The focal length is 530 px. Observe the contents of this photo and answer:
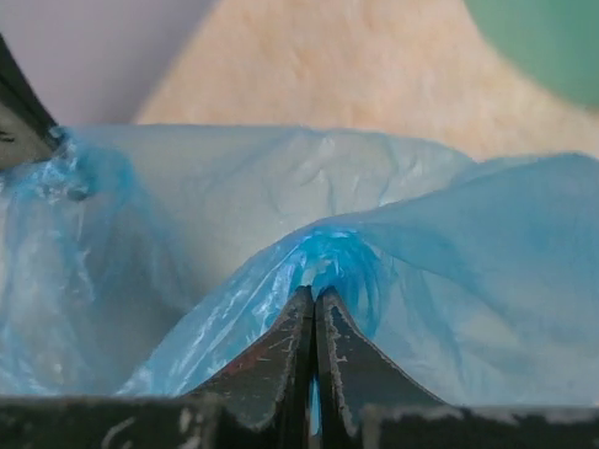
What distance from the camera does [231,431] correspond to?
0.040 meters

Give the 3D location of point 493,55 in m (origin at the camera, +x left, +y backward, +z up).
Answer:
(-0.187, -0.499, 0.162)

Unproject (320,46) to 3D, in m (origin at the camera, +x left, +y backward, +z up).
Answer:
(-0.025, -0.623, 0.210)

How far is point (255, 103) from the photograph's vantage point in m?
0.651

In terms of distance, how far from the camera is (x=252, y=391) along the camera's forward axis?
7.7cm

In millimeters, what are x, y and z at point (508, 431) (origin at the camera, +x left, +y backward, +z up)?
(-13, -32, -13)

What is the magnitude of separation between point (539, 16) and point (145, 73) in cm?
60.9

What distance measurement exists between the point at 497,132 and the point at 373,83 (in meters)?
0.152

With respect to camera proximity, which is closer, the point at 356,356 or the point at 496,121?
the point at 356,356

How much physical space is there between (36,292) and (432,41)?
0.460m

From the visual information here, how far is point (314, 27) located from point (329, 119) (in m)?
0.133

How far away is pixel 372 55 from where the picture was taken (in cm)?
57.7

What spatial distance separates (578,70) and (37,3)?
622 millimetres

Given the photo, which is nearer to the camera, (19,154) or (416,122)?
(19,154)

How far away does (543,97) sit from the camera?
1.514ft

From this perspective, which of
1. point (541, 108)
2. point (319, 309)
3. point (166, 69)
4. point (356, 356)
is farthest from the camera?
point (166, 69)

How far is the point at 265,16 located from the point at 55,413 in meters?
0.714

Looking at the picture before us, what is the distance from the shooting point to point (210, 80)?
709mm

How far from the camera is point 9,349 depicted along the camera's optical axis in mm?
211

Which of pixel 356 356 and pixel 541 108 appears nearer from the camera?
pixel 356 356

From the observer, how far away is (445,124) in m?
0.506

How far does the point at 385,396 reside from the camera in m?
0.076

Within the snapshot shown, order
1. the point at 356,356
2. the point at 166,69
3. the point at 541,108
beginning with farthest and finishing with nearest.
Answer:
the point at 166,69 → the point at 541,108 → the point at 356,356
